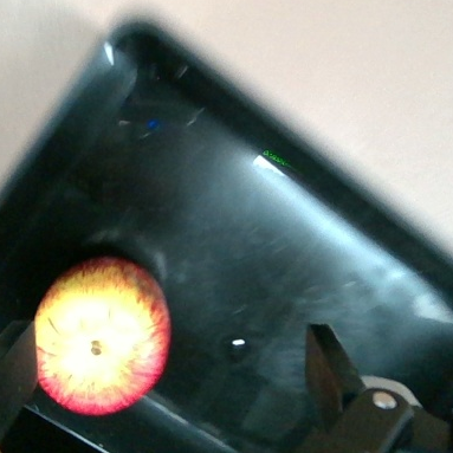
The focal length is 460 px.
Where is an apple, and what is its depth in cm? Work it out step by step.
Location: (103, 316)
Edge pixels: (102, 257), (102, 414)
Apparent span = 414 - 257 = 157 px
Actual span ≈ 8.0 cm
Distance = focal length · actual span / apparent span = 460 · 8.0 / 157 = 23.4 cm
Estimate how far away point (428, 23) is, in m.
0.279
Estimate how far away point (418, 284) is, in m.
0.303
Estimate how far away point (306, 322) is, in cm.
30.0
